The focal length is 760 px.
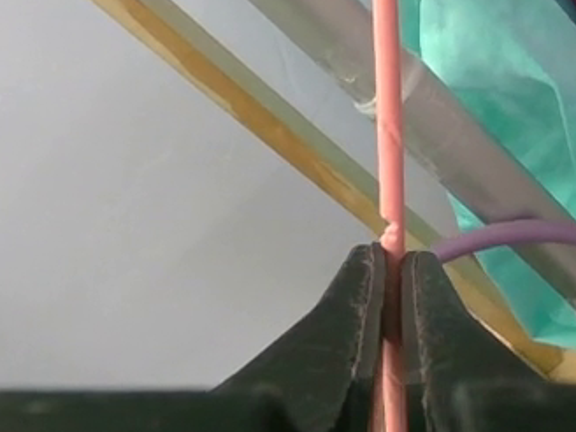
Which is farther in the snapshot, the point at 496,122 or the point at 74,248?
the point at 74,248

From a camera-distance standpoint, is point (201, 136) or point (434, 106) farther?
point (201, 136)

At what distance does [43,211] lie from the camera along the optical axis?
669 mm

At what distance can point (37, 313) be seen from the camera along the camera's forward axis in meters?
0.72

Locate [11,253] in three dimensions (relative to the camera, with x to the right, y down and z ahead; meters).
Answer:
(-0.230, 0.031, 0.688)

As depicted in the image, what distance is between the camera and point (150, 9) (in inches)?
15.79

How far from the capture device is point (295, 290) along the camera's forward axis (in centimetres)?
73.4

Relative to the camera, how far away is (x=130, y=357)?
76.3cm

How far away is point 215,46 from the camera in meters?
0.44

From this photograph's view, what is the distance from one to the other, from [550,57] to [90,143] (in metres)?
0.48

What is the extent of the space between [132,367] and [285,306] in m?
0.16

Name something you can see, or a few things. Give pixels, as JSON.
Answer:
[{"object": "wire", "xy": [383, 6]}]

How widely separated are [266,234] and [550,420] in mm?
664

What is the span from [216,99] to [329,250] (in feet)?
1.01

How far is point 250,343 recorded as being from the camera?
76.5 centimetres

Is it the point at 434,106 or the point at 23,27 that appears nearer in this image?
the point at 434,106

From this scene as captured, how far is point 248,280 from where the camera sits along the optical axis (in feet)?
2.37

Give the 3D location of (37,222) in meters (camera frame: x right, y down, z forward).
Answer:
(-0.205, 0.004, 0.674)
